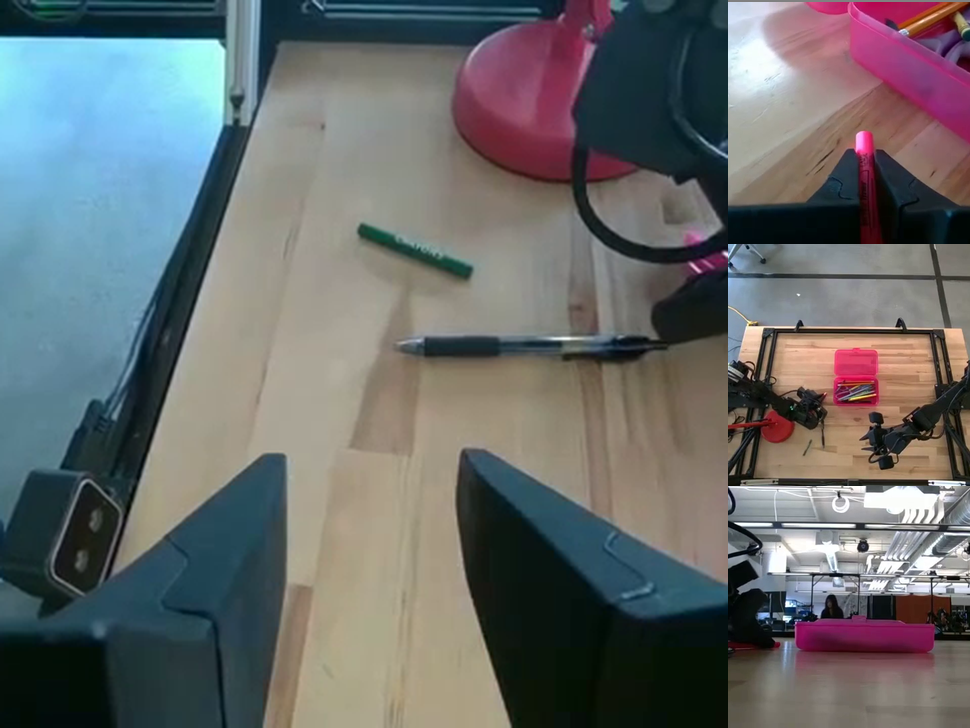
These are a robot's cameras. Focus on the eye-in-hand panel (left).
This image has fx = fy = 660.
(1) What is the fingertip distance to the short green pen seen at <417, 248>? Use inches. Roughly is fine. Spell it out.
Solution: twelve inches
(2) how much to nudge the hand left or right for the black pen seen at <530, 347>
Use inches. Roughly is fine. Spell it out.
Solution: four inches right
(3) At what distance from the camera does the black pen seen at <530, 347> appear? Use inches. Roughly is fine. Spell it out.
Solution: fourteen inches
